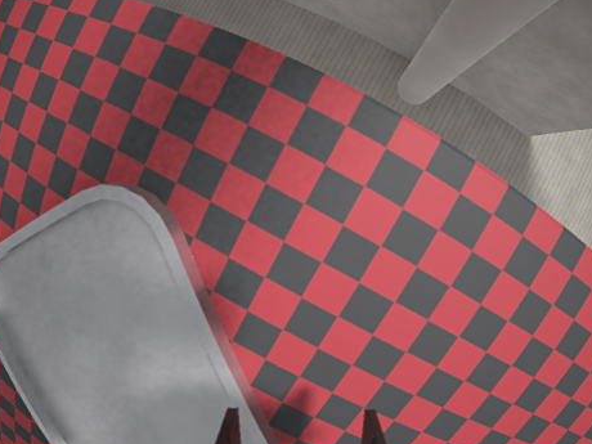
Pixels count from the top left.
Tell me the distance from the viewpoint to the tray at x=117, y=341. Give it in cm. 16.9 cm.
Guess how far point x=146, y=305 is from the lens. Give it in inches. 6.4 in.
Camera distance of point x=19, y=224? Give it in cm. 17.1 cm.
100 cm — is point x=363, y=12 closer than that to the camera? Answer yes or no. Yes.
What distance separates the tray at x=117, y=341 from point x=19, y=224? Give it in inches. 3.6 in.
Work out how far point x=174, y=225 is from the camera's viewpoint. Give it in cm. 15.4 cm.
